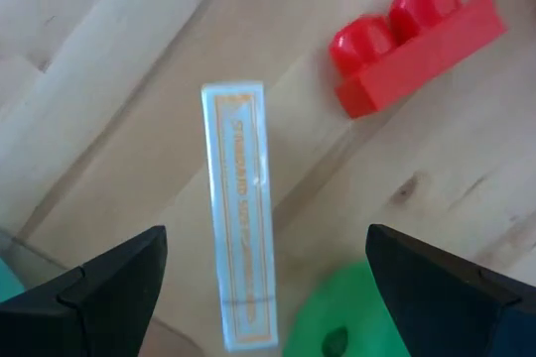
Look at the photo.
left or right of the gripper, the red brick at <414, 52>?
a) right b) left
a

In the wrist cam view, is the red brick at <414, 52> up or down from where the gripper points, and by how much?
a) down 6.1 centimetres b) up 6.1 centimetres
b

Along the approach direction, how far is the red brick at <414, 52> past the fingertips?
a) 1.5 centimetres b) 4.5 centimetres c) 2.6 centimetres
b

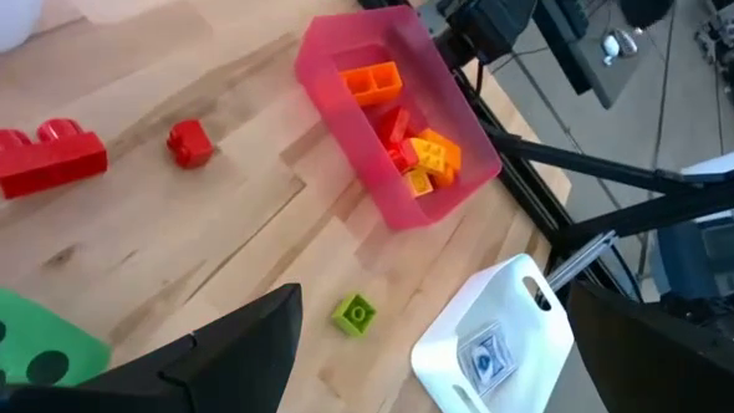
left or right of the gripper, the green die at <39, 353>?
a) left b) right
a

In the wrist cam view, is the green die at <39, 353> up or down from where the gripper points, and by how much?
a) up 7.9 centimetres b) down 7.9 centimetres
b

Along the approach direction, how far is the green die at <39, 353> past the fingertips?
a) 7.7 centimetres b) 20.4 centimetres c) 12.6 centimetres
a

